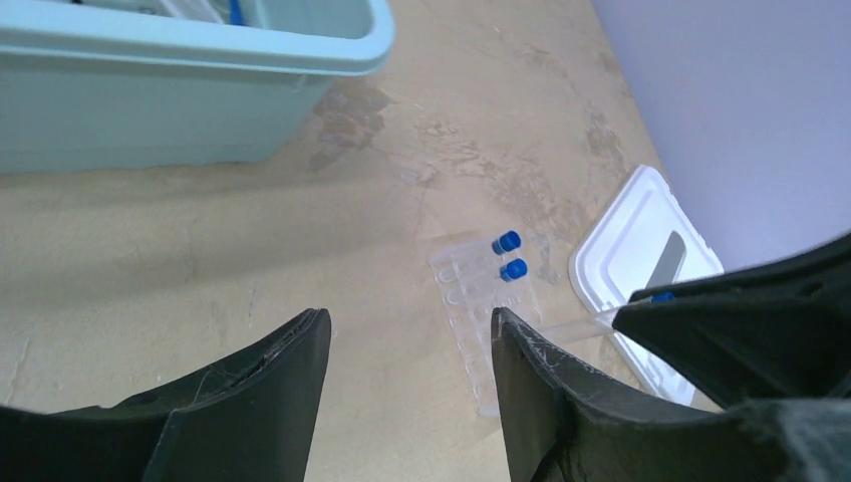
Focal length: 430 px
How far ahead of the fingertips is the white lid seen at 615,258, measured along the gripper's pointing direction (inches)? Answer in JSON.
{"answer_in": 9.3}

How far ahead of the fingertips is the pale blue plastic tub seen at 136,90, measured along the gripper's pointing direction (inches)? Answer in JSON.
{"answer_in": 3.3}

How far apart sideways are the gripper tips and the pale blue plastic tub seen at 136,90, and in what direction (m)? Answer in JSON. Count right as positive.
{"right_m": -0.114}

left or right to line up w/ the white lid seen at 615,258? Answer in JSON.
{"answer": "right"}

